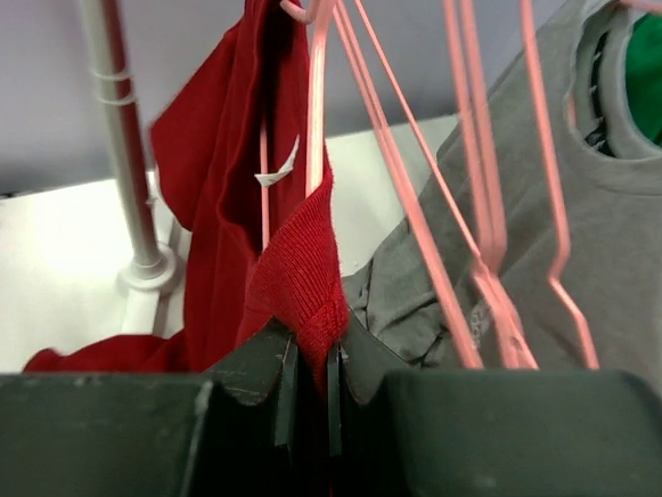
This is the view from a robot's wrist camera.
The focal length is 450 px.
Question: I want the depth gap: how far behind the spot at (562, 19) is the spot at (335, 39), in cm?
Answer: approx. 15.6cm

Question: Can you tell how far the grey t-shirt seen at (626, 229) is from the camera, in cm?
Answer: approx. 24.7cm

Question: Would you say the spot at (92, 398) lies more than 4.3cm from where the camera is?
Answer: nope

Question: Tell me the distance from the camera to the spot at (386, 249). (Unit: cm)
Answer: approx. 54.3cm

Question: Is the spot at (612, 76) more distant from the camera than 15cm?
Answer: yep

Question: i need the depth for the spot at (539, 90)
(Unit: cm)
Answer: approx. 37.9cm

